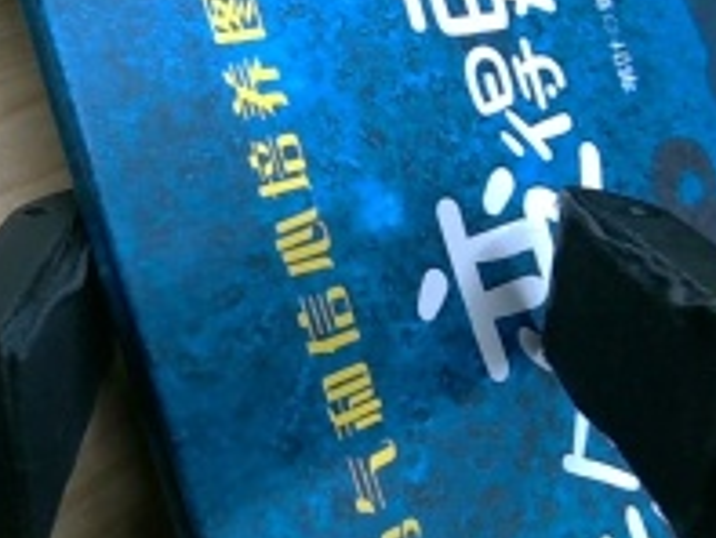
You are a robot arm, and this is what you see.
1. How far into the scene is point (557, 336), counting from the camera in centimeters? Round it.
10 centimeters
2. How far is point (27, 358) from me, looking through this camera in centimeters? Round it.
6 centimeters
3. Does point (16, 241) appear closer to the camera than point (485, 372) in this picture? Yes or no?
Yes
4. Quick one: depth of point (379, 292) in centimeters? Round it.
10 centimeters
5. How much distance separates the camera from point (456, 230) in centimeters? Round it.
10 centimeters
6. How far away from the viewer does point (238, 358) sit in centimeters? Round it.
8 centimeters
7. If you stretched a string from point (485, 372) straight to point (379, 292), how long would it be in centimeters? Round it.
2 centimeters
